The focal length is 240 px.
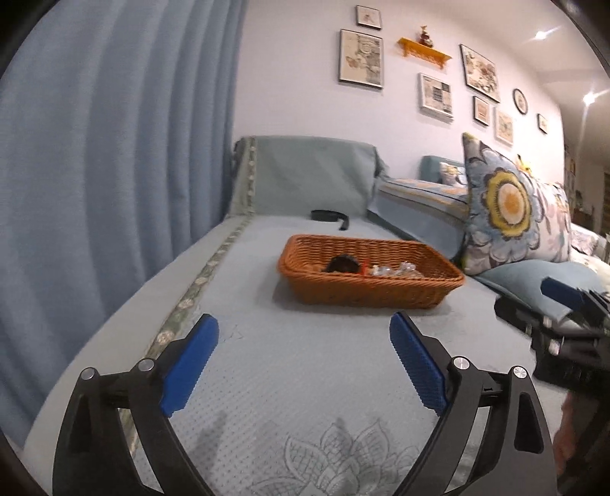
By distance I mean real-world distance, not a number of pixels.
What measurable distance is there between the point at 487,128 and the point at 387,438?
7.334 ft

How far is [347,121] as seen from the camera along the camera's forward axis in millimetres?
1292

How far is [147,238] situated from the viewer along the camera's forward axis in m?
0.551

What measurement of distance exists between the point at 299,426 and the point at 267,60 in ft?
5.565

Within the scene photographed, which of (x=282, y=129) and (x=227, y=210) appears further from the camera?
(x=282, y=129)

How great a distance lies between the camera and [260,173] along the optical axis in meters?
1.186

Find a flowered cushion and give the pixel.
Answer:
(511, 206)

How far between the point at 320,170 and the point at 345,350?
1107 millimetres

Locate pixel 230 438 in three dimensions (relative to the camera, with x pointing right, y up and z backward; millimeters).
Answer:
(-60, -150, -138)

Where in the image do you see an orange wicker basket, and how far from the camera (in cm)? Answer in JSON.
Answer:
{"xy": [439, 269], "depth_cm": 37.6}

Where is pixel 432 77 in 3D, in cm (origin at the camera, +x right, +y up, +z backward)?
(94.7, 129.2, -117.3)

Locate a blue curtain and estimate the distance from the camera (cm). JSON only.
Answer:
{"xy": [114, 153], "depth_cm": 33.4}

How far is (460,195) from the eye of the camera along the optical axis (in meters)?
0.626

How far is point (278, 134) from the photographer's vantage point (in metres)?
1.283

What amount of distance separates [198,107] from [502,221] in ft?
3.427

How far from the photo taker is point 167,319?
0.944 feet

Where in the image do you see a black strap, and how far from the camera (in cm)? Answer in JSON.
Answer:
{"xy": [330, 216], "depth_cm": 112.6}

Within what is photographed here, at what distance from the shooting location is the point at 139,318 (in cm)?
28.6

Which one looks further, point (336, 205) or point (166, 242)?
point (336, 205)

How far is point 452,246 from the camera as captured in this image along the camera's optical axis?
0.588m
